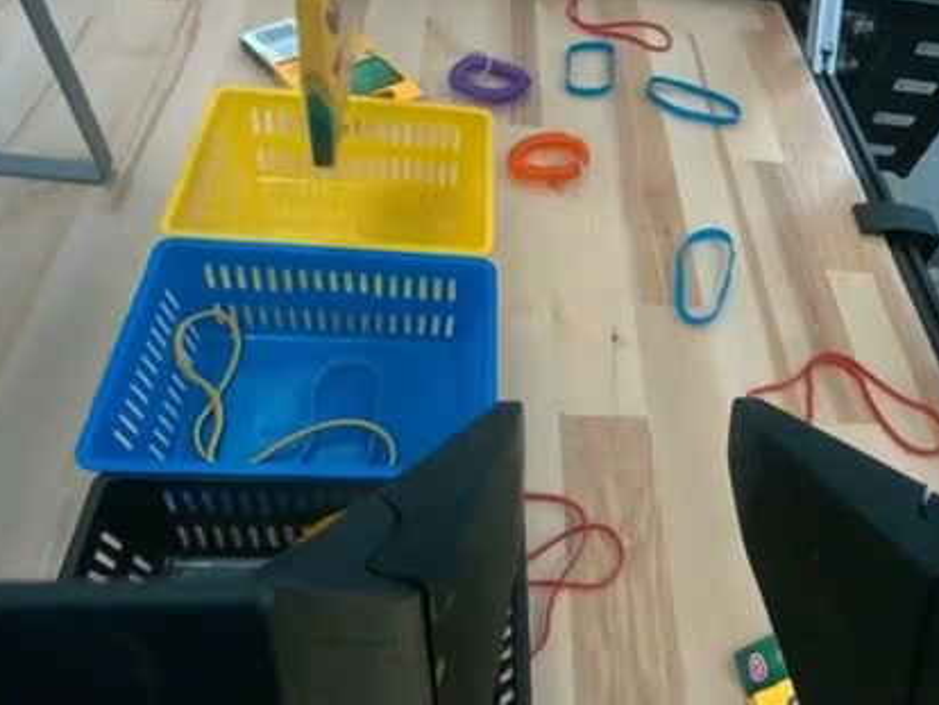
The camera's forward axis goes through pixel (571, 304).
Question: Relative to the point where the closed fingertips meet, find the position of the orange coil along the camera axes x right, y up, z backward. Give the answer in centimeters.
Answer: (-1.8, 10.2, -36.8)

